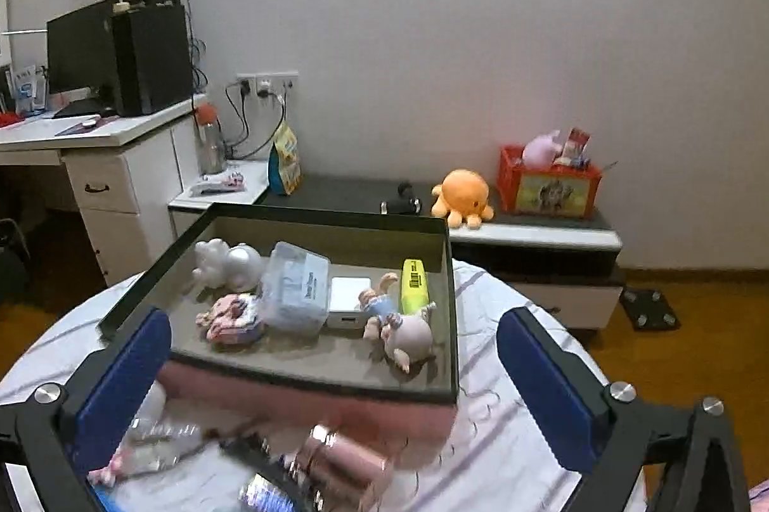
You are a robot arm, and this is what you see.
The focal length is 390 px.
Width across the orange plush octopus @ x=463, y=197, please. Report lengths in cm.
Something like 16.7 centimeters.
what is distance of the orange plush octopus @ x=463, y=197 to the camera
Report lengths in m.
I'd say 1.068 meters.
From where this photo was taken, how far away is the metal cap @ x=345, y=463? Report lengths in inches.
Estimated at 7.3 inches.
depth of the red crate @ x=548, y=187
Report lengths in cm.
I'd estimate 106.7 centimeters.
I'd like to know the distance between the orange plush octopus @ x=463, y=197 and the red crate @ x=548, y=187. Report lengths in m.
The distance is about 0.294 meters.
